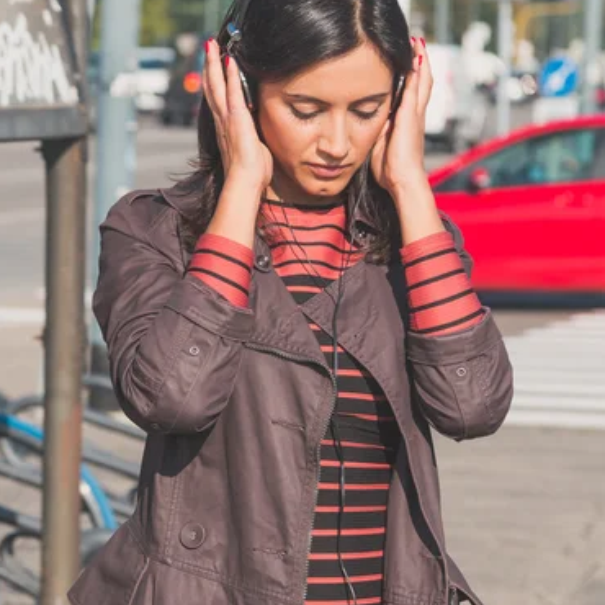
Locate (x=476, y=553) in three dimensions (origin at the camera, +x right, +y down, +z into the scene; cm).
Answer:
(62, 89, 795)

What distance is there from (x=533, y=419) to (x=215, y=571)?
8.78 meters

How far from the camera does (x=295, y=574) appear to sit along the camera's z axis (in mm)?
2698

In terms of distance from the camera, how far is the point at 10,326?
47.2 ft

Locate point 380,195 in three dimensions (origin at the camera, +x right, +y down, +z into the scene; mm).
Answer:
(100, -138, 2896)

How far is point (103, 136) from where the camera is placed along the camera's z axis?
11.1m

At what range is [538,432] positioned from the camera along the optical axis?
10968 mm

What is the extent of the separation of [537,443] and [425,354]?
793cm

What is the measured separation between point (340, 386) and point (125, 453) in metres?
5.74

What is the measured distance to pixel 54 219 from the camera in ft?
12.7

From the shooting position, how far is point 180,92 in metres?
55.6

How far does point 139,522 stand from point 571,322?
13716 mm

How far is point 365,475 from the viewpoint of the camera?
278 centimetres

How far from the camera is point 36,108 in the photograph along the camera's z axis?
141 inches

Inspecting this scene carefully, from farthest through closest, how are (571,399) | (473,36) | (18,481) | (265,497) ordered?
(473,36)
(571,399)
(18,481)
(265,497)

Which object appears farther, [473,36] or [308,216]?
[473,36]

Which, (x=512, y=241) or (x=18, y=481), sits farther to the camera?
(x=512, y=241)

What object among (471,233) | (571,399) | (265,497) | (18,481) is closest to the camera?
(265,497)

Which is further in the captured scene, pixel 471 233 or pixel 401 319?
pixel 471 233

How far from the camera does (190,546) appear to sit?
272cm

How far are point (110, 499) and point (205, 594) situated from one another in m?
3.45

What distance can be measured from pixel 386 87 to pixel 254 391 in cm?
41

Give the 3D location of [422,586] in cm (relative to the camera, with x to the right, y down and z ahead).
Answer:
(15, 35, 277)
